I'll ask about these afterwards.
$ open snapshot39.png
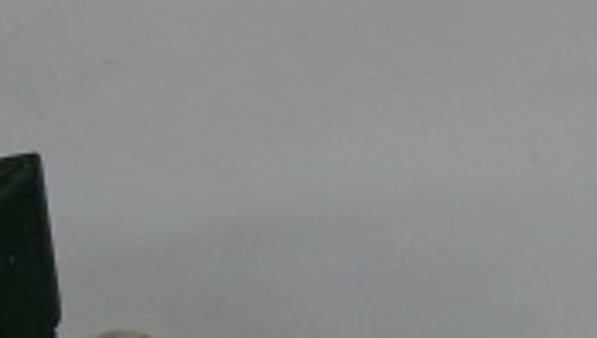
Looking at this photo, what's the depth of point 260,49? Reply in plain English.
From the lens, point 260,49 is about 240 mm away.
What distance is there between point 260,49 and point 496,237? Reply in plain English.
The distance from point 260,49 to point 496,237 is 95 mm.
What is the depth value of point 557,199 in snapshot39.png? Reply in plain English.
From where the picture was taken, point 557,199 in snapshot39.png is about 224 mm away.
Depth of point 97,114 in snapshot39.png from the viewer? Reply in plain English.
The distance between the lens and point 97,114 in snapshot39.png is 214 mm.
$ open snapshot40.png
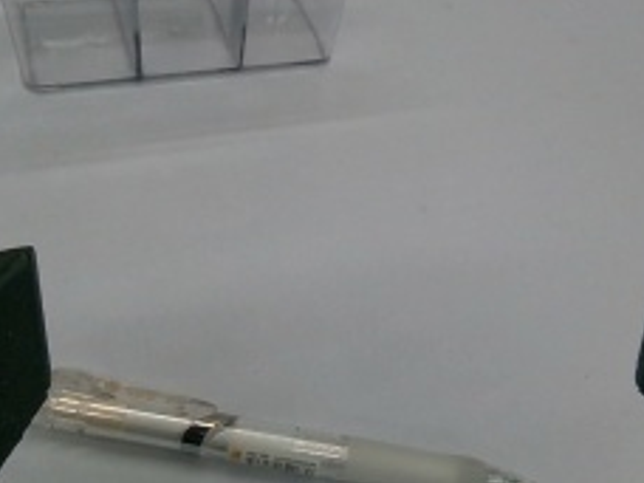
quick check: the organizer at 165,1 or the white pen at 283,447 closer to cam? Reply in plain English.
Between the organizer at 165,1 and the white pen at 283,447, the one closer to the camera is the white pen.
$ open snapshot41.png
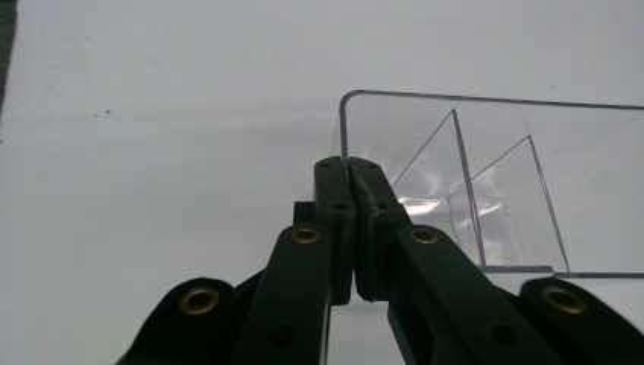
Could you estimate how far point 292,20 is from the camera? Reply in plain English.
Point 292,20 sits 269 mm from the camera.
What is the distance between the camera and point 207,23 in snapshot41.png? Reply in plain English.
The distance between the lens and point 207,23 in snapshot41.png is 258 mm.
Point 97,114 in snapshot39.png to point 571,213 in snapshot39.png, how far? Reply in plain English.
The actual distance between point 97,114 in snapshot39.png and point 571,213 in snapshot39.png is close to 143 mm.
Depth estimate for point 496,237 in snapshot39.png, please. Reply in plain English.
Measured from the camera, point 496,237 in snapshot39.png is 212 mm away.
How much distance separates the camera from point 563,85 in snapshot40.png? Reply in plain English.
The distance between the lens and point 563,85 in snapshot40.png is 293 mm.
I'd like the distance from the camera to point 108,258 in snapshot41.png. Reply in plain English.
The z-distance from the camera to point 108,258 in snapshot41.png is 196 mm.
